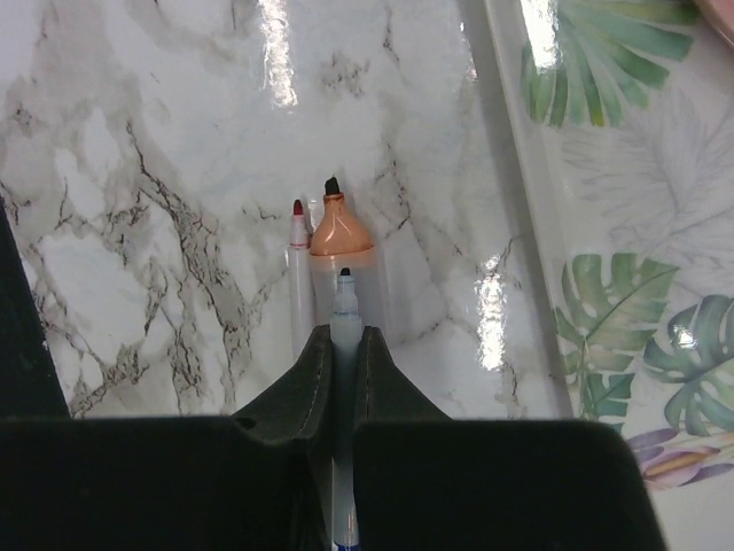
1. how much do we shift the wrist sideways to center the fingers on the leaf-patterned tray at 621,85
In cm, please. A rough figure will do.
right: 8 cm
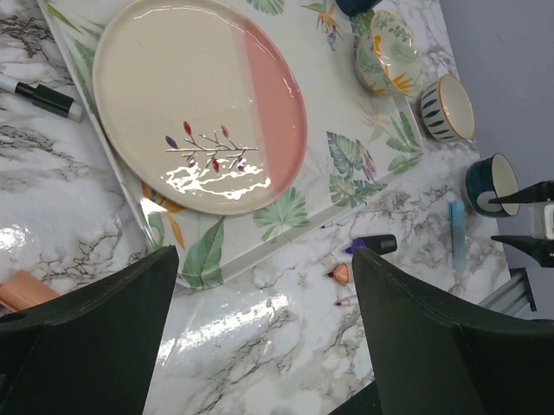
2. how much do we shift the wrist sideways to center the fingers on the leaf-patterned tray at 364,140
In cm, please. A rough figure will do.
right: 12 cm
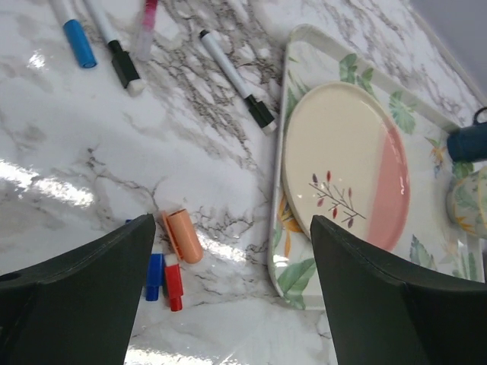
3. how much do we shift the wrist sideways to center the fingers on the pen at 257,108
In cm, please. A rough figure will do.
right: 2 cm
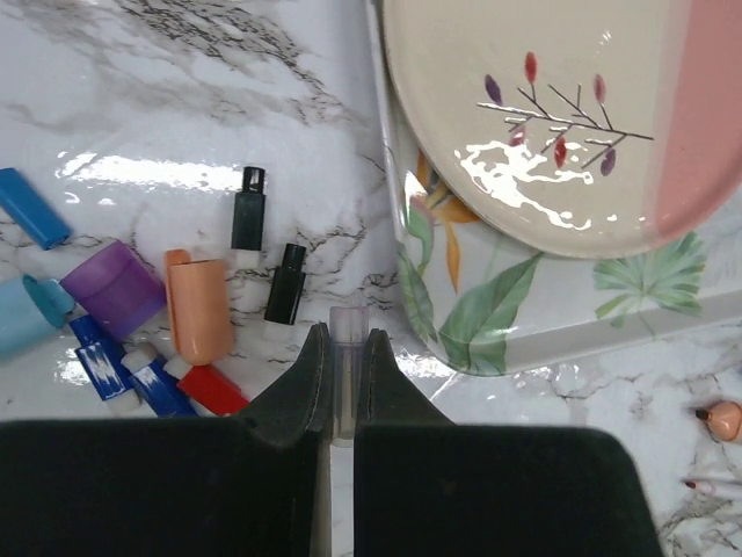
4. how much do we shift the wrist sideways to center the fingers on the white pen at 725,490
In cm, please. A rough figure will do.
right: 22 cm
